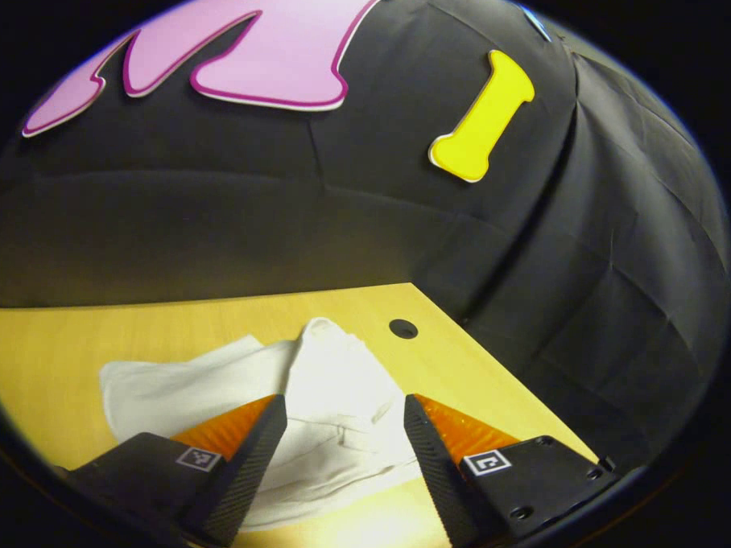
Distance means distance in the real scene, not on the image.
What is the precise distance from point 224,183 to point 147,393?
240 millimetres

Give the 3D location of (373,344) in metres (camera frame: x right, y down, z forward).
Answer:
(0.014, 0.123, 0.380)

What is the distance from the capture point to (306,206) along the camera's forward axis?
245 millimetres

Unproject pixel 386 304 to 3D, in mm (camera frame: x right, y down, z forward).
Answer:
(40, 66, 487)

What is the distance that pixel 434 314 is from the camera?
20.36 inches

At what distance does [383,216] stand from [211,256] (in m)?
0.204

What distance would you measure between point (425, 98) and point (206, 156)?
218 millimetres

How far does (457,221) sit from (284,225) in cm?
27.4

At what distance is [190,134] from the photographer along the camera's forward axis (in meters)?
0.131

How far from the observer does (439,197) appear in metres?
0.332

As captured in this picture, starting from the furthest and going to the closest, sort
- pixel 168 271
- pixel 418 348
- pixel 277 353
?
pixel 418 348
pixel 277 353
pixel 168 271

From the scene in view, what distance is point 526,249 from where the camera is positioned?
0.529m

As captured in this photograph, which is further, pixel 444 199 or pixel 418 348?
pixel 418 348

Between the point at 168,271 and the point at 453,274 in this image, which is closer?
the point at 168,271

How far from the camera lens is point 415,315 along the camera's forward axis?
489mm

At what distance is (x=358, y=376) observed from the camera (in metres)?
0.301

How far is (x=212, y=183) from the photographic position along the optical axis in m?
0.174

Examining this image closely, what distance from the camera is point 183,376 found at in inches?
7.83

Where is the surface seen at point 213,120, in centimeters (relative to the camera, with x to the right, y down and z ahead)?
(-10.8, -13.1, 13.2)

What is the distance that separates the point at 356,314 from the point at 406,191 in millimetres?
244

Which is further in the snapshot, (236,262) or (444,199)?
(444,199)

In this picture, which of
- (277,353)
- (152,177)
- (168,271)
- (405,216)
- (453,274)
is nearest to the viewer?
(152,177)
